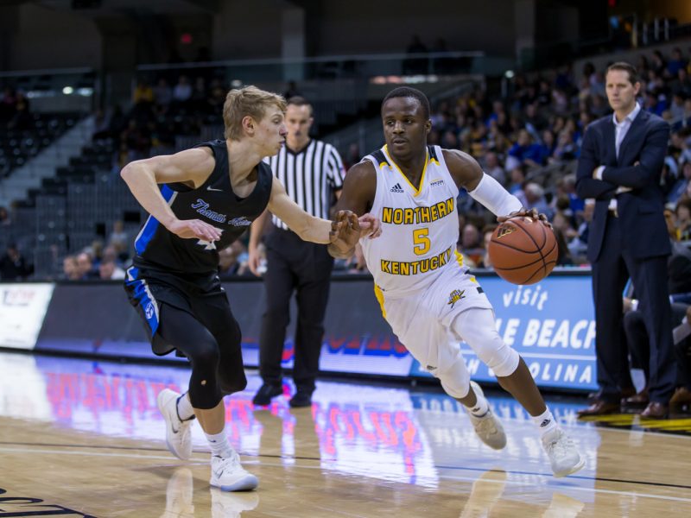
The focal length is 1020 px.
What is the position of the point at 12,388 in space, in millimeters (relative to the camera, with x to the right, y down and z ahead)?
(-3074, 1200, 9355)

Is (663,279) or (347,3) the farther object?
(347,3)

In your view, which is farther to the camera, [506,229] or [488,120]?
[488,120]

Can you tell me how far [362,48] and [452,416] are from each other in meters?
21.1

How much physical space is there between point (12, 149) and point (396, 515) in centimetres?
2362

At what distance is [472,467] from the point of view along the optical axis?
5242 millimetres

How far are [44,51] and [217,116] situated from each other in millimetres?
10516

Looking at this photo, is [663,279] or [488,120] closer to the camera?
[663,279]

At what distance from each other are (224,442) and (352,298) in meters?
5.59

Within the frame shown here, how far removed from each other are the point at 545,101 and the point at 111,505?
16.6 m

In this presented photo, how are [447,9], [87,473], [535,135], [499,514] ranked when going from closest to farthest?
1. [499,514]
2. [87,473]
3. [535,135]
4. [447,9]

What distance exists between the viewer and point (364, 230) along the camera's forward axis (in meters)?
4.78

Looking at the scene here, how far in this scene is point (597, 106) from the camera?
57.3ft

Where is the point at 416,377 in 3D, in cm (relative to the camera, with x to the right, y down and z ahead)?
(67, 112, 963)

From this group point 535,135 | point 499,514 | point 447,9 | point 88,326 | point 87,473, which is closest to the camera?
point 499,514

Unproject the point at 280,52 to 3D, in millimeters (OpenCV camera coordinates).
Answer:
(-1817, -5762, 28309)

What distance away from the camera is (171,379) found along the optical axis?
34.0 feet

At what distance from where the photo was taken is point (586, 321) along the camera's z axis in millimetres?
8368

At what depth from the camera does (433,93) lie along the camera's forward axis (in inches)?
844

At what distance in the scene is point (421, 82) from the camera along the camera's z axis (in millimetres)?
21755

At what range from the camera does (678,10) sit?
76.6 feet

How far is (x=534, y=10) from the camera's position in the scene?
965 inches

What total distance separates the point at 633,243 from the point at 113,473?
3882mm
